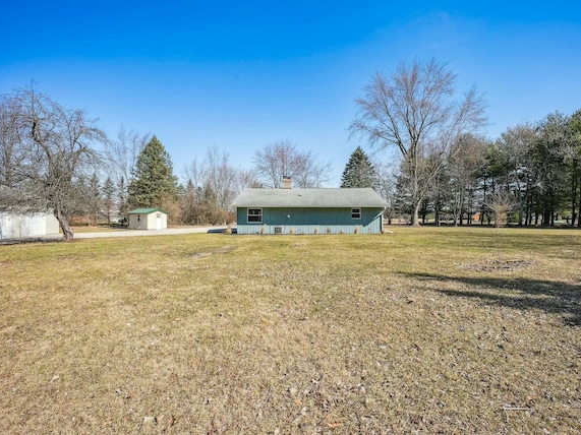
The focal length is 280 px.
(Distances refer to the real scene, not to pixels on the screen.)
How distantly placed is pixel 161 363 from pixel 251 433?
162cm

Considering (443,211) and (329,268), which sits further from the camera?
(443,211)

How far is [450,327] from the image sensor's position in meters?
4.08

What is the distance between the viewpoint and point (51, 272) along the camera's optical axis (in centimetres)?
838

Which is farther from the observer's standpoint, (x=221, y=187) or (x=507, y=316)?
(x=221, y=187)

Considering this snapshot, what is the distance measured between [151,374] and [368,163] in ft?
153

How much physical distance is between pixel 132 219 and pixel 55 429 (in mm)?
31845

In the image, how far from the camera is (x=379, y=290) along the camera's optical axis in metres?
6.13

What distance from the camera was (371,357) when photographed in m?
3.34

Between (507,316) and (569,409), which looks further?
(507,316)

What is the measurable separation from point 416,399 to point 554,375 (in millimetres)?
1608

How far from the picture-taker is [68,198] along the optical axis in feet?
51.4

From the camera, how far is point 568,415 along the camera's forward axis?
2233 mm

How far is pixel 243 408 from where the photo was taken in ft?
8.39

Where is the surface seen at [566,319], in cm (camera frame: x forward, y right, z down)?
(424, 435, 161)

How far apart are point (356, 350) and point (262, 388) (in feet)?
4.34

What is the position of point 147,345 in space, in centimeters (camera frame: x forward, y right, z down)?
(385, -189, 170)

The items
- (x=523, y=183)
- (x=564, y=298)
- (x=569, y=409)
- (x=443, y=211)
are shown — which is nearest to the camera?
(x=569, y=409)

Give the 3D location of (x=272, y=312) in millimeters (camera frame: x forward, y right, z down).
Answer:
(4954, -303, 1662)

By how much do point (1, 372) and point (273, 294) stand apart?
3947 millimetres

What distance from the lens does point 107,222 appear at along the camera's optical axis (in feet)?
131

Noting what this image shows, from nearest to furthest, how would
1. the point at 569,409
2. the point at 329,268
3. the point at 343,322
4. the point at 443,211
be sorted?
1. the point at 569,409
2. the point at 343,322
3. the point at 329,268
4. the point at 443,211

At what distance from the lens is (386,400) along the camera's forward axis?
2550 mm
